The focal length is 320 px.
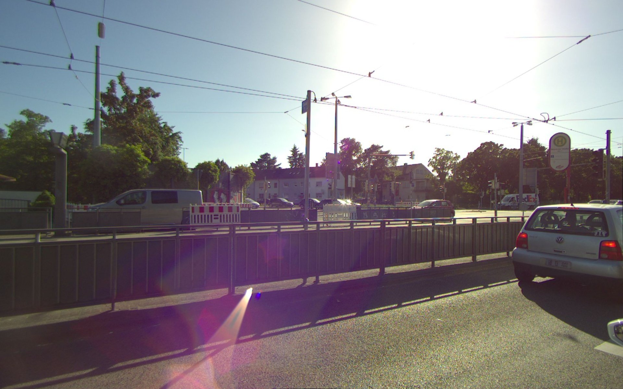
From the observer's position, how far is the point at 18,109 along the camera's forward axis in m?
35.8

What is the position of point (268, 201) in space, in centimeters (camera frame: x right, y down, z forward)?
(-702, 63, 4951)

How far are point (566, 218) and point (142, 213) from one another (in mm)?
14617

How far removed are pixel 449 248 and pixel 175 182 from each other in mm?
20451

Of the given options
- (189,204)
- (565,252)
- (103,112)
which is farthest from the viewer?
(103,112)

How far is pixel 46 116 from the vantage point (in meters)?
37.1

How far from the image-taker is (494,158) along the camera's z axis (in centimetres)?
6542

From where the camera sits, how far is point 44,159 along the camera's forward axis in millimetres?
35202

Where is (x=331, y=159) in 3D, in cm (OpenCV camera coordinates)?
(197, -392, 3528)

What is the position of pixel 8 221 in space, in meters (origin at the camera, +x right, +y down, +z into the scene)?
(-9.89, 0.76, 10.34)

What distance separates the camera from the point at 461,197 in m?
71.8

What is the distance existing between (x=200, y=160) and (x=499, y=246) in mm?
21644

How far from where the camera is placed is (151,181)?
2172 cm

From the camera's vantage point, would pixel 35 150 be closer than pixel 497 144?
Yes

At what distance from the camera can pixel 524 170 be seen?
4912 centimetres

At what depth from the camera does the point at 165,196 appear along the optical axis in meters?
14.6

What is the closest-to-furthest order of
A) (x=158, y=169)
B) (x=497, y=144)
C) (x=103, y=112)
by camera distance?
(x=158, y=169) → (x=103, y=112) → (x=497, y=144)

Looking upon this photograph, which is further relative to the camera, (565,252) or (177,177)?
(177,177)

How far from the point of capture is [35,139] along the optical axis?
113 feet

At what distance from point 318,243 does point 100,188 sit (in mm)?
19598

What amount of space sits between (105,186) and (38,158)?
86.0ft

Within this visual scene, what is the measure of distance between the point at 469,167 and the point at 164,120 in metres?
61.9
